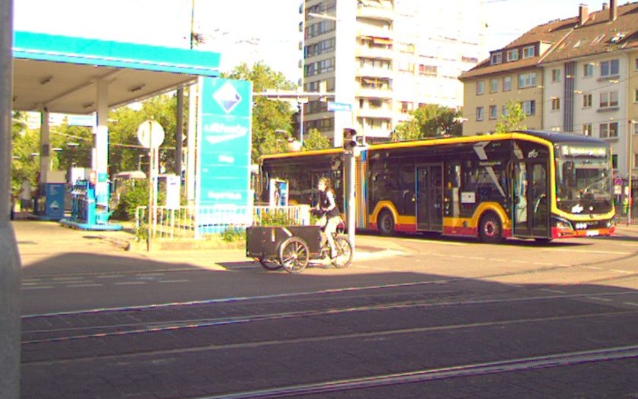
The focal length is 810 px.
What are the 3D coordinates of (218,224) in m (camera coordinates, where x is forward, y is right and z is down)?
(18.93, -2.32, 0.57)

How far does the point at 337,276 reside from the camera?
12414 millimetres

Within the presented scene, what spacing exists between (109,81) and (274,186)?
31.3 feet

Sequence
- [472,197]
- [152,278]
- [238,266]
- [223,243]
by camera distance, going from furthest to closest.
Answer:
1. [472,197]
2. [223,243]
3. [238,266]
4. [152,278]

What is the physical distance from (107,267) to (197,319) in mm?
6979

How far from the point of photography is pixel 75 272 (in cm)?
1377

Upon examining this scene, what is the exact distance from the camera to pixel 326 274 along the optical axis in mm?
13037

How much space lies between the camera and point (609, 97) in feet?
241

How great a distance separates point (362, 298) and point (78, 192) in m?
18.4

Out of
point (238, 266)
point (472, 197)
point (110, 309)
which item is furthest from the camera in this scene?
point (472, 197)

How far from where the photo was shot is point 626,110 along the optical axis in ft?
235

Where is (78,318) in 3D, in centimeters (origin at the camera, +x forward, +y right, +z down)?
(816, -239, 114)

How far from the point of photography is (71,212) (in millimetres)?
27526

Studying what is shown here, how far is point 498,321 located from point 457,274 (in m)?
4.56

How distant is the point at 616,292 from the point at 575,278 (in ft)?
5.26

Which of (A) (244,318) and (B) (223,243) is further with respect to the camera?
(B) (223,243)

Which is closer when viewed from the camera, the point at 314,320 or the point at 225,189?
the point at 314,320

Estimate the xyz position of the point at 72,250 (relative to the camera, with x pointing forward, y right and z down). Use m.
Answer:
(16.73, -5.05, 1.00)

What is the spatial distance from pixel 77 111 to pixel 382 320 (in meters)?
36.9

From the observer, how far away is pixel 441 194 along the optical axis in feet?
85.1

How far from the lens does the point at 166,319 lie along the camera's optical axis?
822cm

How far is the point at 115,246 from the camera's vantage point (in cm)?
1738

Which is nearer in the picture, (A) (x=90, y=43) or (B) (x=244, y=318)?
(B) (x=244, y=318)
